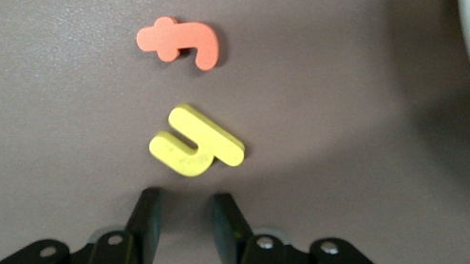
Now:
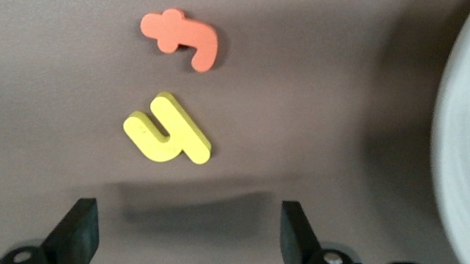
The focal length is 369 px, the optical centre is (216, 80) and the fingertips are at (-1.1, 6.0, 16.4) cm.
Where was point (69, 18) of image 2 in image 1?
[72, 59]
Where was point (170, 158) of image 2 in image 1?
[205, 168]
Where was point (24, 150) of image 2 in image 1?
[66, 201]
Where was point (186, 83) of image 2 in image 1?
[199, 87]
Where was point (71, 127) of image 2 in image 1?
[103, 166]
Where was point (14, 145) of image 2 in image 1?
[55, 199]
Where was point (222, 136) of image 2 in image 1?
[251, 131]
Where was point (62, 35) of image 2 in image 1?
[70, 78]
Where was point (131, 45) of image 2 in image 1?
[134, 65]
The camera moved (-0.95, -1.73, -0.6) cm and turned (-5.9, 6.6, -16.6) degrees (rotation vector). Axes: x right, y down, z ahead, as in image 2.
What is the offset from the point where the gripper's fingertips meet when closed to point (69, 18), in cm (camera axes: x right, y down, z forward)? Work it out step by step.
Same point in image 1: (72, 59)
Lens distortion: small
With the camera's turn undone = (72, 59) rotated by (5.9, -6.6, 16.6) degrees = (37, -31)
Parallax in y = -31 - 18 = -49 px
Pixels from centre = -31 - 80 = -111 px
Depth = (focal length * move down - pixels from centre * move ahead) / parallax = (369 * (-1.73) - (-111) * (-0.6)) / (-49) = (-638.37 - 66.6) / (-49) = -704.97 / (-49) = 14.4 cm
Right of the camera = (x - centre x) * depth / focal length = (69 - 216) * 14.4 / 369 = -5.7 cm
Down from the camera = (y - centre y) * depth / focal length = (18 - 80) * 14.4 / 369 = -2.4 cm
Offset = (right, down, depth) - fingertips = (-5.7, -2.4, 14.4) - (-1.1, 6.0, 16.4) = (-4.6, -8.4, -2.0) cm
If I closed now, would that point be between the fingertips? no
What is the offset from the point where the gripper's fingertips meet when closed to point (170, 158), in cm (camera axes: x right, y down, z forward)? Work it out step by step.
Same point in image 1: (205, 168)
Lens distortion: small
With the camera's turn undone = (205, 168) rotated by (5.9, -6.6, 16.6) degrees = (144, 117)
Parallax in y = 117 - 158 = -41 px
Pixels from centre = 117 - 80 = 37 px
Depth = (focal length * move down - pixels from centre * move ahead) / parallax = (369 * (-1.73) - 37 * (-0.6)) / (-41) = (-638.37 - (-22.2)) / (-41) = -616.17 / (-41) = 15.0 cm
Right of the camera = (x - centre x) * depth / focal length = (170 - 216) * 15.0 / 369 = -1.9 cm
Down from the camera = (y - centre y) * depth / focal length = (158 - 80) * 15.0 / 369 = 3.2 cm
Offset = (right, down, depth) - fingertips = (-1.9, 3.2, 15.0) - (-1.1, 6.0, 16.4) = (-0.8, -2.8, -1.4) cm
If I closed now, would that point be between the fingertips? no
